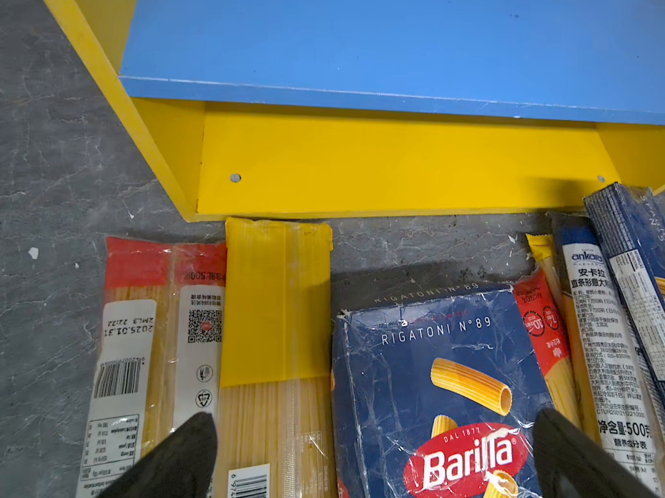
(1) Sliding the white-labelled spaghetti bag near (x=611, y=349) straight sideways out of the frame, which way is the longer trip, right or left?
Solution: Left
(2) To hold on to the wide rigatoni pack with a single half-width crop, which side should I cut away, right or left?
Solution: Left
(3) Would rotating the camera to the right push the white-labelled spaghetti bag near (x=611, y=349) further from the centre of view?
Solution: No
(4) If you swept your gaze across the photo from one side edge to the other, which edge, right or left, should you start from to reach the red-ended spaghetti bag near (x=138, y=353) as late as possible?
Solution: Right
